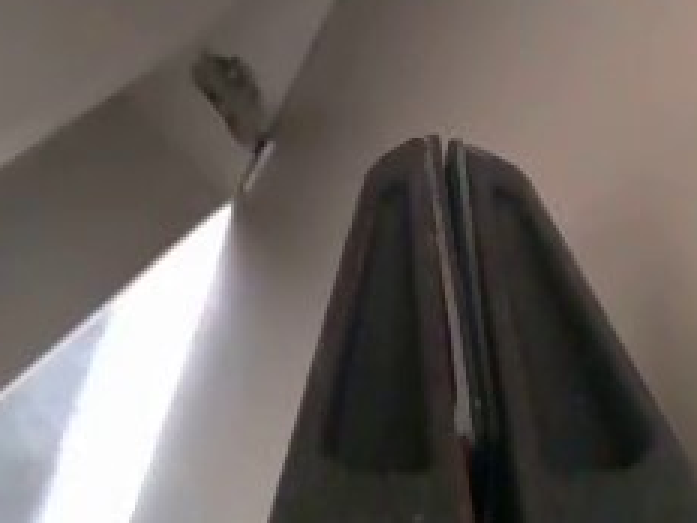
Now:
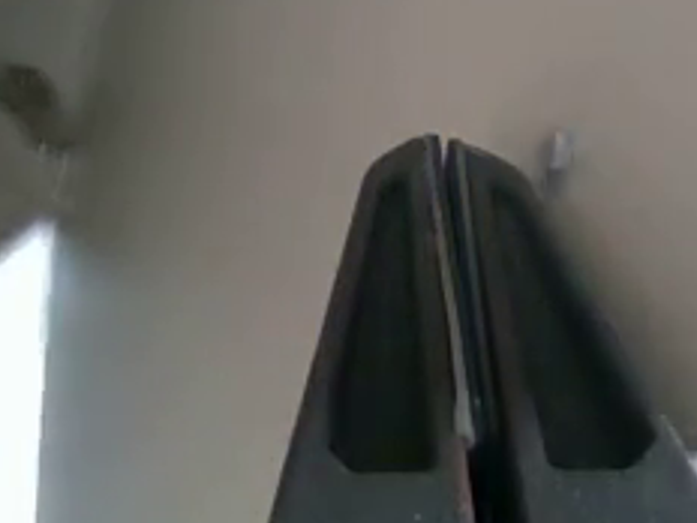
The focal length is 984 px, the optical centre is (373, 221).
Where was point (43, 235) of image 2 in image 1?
[228, 223]
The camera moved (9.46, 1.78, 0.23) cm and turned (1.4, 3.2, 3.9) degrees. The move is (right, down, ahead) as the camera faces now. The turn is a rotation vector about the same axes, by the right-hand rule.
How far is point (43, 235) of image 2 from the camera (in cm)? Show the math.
Same point in image 1: (228, 223)
Lens distortion: small
With the camera's turn undone = (228, 223) rotated by (-1.4, -3.2, -3.9) degrees = (173, 259)
Parallax in x = 173 − 43 = 130 px
Pixels from centre = 173 − 373 = -200 px
Depth = (focal length × move right − pixels from centre × move ahead) ÷ parallax = (984 × 9.46 − (-200) × 0.23) ÷ 130 = (9308.64 − (-46)) ÷ 130 = 9354.64 ÷ 130 = 72.0 cm
